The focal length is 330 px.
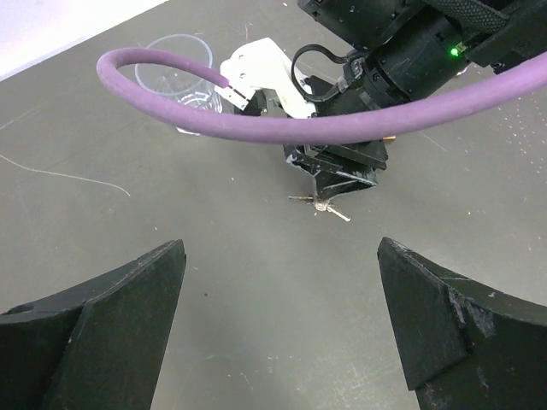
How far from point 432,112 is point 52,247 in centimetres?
42.2

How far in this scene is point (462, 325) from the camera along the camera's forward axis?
0.257 ft

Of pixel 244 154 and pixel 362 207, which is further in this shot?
pixel 244 154

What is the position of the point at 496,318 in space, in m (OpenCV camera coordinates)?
(0.045, 0.023, 0.067)

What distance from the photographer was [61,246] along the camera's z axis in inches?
15.04

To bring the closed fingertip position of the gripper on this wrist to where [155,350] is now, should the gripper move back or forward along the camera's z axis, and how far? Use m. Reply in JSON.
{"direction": "back", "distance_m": 0.033}

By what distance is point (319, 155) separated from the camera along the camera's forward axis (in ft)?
0.885

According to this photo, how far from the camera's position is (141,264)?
11.1 cm

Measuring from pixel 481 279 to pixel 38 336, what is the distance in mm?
379

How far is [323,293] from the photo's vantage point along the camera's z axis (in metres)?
0.346

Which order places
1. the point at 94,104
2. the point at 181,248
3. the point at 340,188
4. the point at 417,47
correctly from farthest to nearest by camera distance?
1. the point at 94,104
2. the point at 340,188
3. the point at 417,47
4. the point at 181,248

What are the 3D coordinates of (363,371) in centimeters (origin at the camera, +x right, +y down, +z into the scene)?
(8.2, 15.9, 31.7)

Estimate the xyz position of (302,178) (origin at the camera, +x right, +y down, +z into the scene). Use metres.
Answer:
(0.028, -0.031, 0.393)

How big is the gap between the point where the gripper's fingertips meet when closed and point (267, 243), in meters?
0.220

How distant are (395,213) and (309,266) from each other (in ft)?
0.369

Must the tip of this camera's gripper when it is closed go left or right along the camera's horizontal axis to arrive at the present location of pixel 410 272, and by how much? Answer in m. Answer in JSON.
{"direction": "right", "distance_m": 0.043}

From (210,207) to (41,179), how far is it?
0.735ft

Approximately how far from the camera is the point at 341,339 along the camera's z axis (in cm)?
32.9

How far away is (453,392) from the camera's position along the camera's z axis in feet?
0.272

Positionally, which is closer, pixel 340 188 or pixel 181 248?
pixel 181 248

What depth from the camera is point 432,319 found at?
9.5 cm

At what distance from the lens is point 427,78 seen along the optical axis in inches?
8.50

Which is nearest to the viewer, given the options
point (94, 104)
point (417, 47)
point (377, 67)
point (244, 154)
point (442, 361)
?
point (442, 361)

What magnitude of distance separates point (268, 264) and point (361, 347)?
0.407 ft

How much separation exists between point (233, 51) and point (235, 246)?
0.925 ft

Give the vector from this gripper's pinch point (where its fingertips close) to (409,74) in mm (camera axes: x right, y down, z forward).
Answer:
(85, -105, 68)

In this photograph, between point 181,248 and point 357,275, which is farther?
point 357,275
